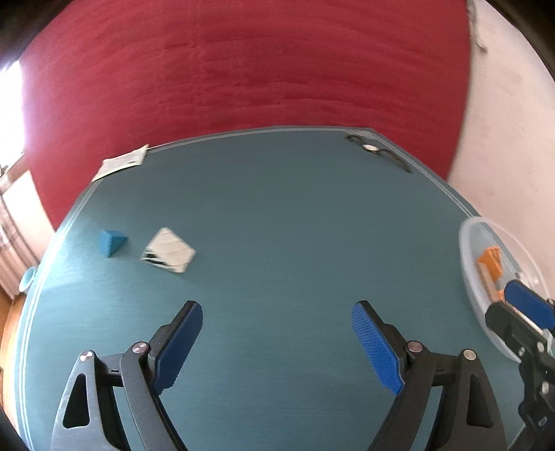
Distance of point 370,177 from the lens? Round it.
32 cm

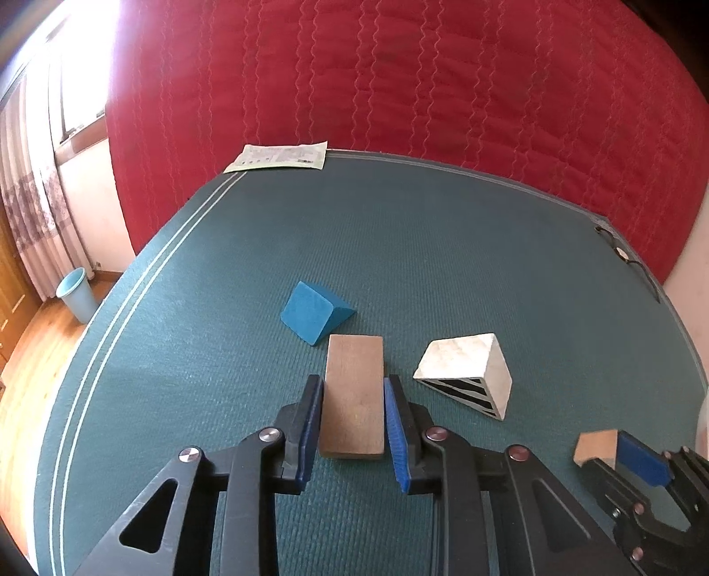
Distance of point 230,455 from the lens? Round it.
7 cm

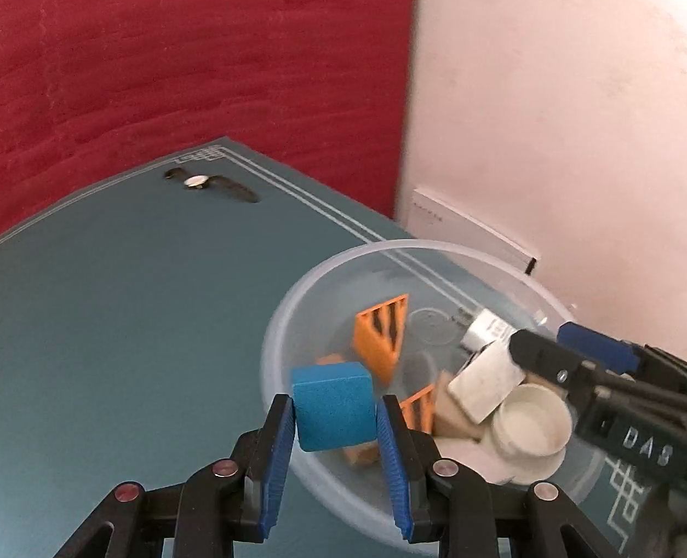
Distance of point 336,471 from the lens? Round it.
14 cm

